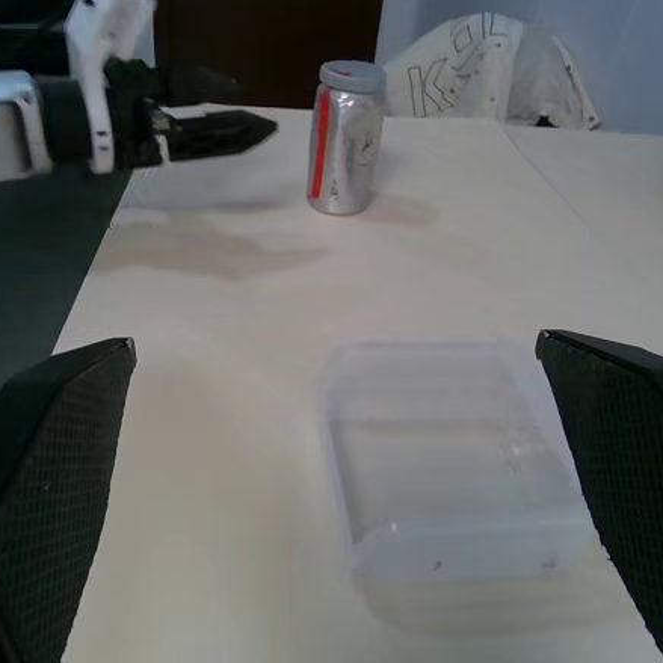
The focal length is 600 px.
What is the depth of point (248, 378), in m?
0.315
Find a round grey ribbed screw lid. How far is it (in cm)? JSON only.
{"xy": [361, 77], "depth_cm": 42.0}
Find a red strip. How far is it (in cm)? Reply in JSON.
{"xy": [325, 97], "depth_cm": 43.4}
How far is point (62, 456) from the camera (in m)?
0.072
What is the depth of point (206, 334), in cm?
34.3
